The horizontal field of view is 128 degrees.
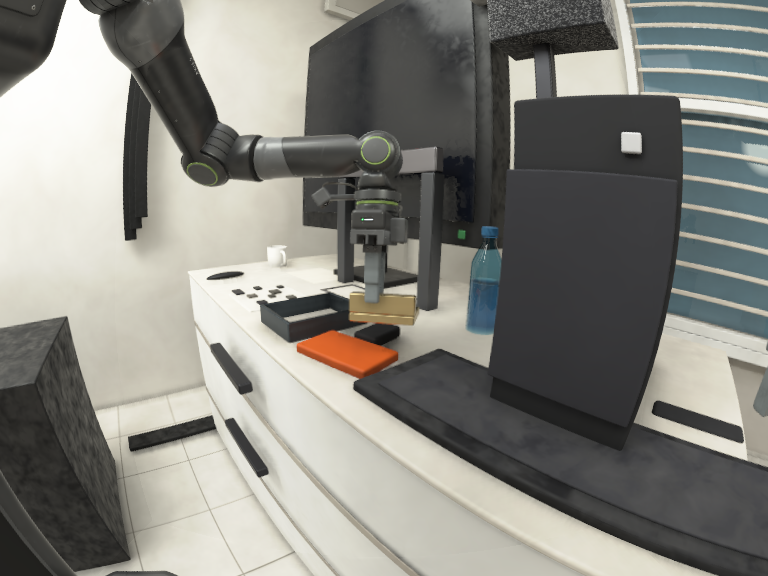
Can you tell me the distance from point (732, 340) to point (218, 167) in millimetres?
1914

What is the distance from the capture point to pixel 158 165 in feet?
4.368

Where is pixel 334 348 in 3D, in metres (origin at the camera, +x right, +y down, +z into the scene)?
(-0.080, 0.097, 0.542)

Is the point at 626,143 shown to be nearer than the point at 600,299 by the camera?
Yes

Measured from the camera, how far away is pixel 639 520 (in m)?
0.184

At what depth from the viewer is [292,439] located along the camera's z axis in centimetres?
55.9

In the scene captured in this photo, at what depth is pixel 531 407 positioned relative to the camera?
0.355 m

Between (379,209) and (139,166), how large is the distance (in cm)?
137.4

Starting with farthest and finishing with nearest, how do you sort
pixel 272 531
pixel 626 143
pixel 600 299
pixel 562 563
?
pixel 272 531 → pixel 600 299 → pixel 626 143 → pixel 562 563

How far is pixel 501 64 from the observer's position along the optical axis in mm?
670

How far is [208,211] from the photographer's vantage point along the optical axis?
1.560m

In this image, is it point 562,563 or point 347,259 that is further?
point 347,259

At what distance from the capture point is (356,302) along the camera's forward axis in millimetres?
514

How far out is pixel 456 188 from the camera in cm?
77.7

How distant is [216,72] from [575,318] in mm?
1898

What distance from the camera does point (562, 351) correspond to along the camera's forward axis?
0.316 metres

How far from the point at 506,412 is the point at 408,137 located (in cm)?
74.8

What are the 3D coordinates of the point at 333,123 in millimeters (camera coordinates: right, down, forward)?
(-179, -584, 1114)

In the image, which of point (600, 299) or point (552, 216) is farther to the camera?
point (552, 216)

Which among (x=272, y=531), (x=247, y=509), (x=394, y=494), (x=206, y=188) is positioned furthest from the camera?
(x=206, y=188)

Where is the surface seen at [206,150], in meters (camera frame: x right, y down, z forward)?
(-0.278, -0.215, 0.458)

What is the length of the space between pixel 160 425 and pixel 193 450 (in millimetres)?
281

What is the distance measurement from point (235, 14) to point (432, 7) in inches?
53.04
